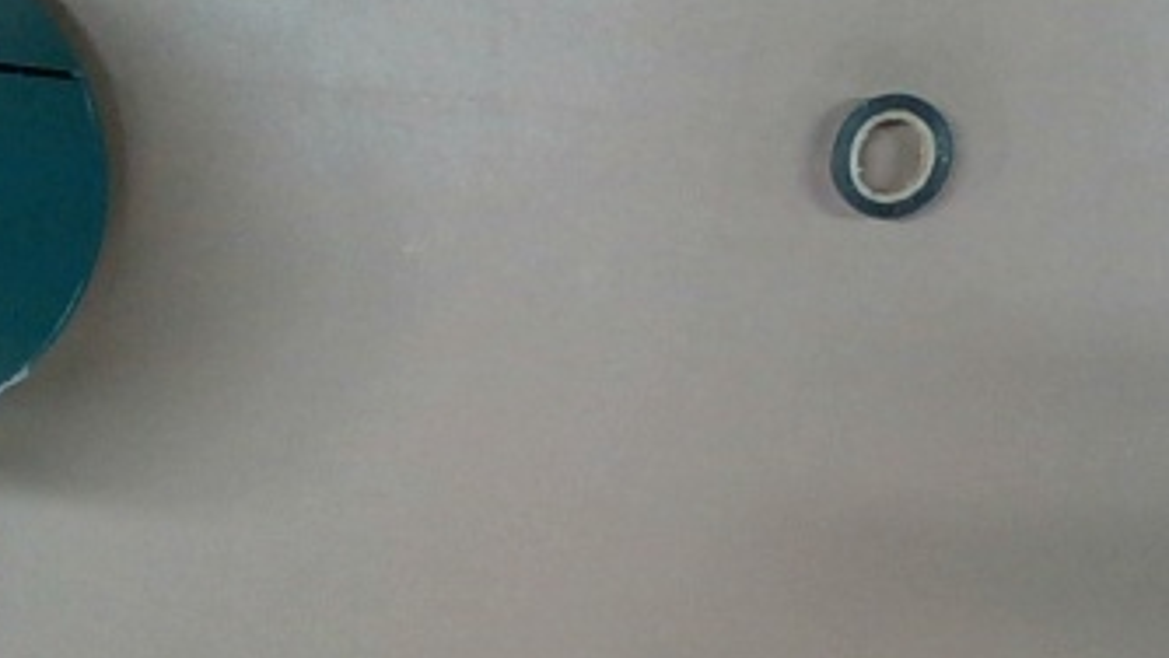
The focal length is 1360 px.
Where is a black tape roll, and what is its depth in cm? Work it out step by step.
Position in the image: (890, 110)
Opposite edges: (892, 96), (892, 218)
Apparent size = 218 − 96 = 122 px
Actual size ≈ 5.3 cm
Depth = focal length × actual size / apparent size = 1360 × 5.3 / 122 = 59.1 cm
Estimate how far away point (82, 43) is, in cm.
60.9
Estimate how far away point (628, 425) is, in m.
0.63
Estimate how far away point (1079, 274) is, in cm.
60.8
